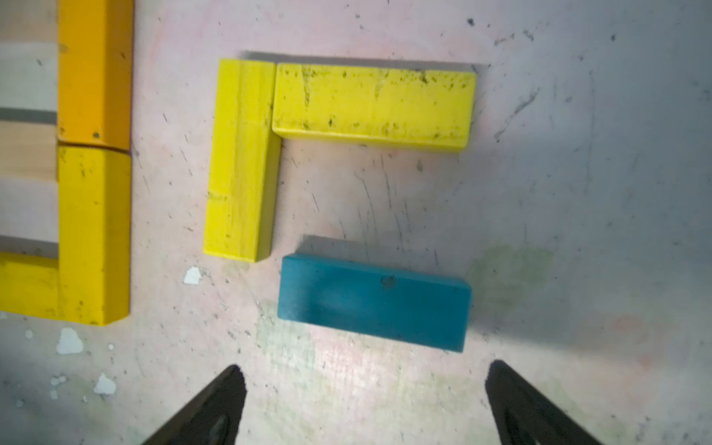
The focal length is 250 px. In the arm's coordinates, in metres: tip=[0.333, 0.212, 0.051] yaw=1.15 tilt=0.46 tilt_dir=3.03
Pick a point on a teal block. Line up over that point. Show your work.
Teal block: pixel (364, 299)
Where the gripper would land: (367, 343)
Gap right in the image ≈ -0.001 m
Gap up in the image ≈ 0.019 m
Image right, in the arm's axes = (cos(yaw), sin(yaw)) = (cos(1.15), sin(1.15)) = (0.408, 0.913)
Image up, in the arm's axes = (-sin(yaw), cos(yaw)) = (-0.913, 0.408)
Move = gap right × image right + gap up × image up = -0.001 × (0.408, 0.913) + 0.019 × (-0.913, 0.408) = (-0.018, 0.007) m
Goal = tip + move = (0.333, 0.212) + (-0.018, 0.007) = (0.315, 0.219) m
Distance to move = √((-0.018)² + 0.007²) = 0.019 m
Lined up before moving (within 0.02 m)? 0.019 < 0.02, so yes
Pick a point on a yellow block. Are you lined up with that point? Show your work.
Yellow block: pixel (246, 142)
Where the gripper would land: (367, 343)
Gap right in the image ≈ -0.061 m
Gap up in the image ≈ 0.089 m
Image right, in the arm's axes = (cos(yaw), sin(yaw)) = (cos(1.15), sin(1.15)) = (0.408, 0.913)
Image up, in the arm's axes = (-sin(yaw), cos(yaw)) = (-0.913, 0.408)
Move = gap right × image right + gap up × image up = -0.061 × (0.408, 0.913) + 0.089 × (-0.913, 0.408) = (-0.106, -0.019) m
Goal = tip + move = (0.333, 0.212) + (-0.106, -0.019) = (0.227, 0.193) m
Distance to move = √((-0.106)² + (-0.019)²) = 0.108 m
Lined up (within 0.02 m)? 0.108 ≥ 0.02, so no
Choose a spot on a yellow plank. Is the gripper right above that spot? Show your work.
Yellow plank: pixel (95, 170)
Where the gripper would land: (367, 343)
Gap right in the image ≈ -0.148 m
Gap up in the image ≈ 0.077 m
Image right, in the arm's axes = (cos(yaw), sin(yaw)) = (cos(1.15), sin(1.15)) = (0.408, 0.913)
Image up, in the arm's axes = (-sin(yaw), cos(yaw)) = (-0.913, 0.408)
Move = gap right × image right + gap up × image up = -0.148 × (0.408, 0.913) + 0.077 × (-0.913, 0.408) = (-0.131, -0.104) m
Goal = tip + move = (0.333, 0.212) + (-0.131, -0.104) = (0.202, 0.108) m
Distance to move = √((-0.131)² + (-0.104)²) = 0.167 m
Lined up (within 0.02 m)? 0.167 ≥ 0.02, so no
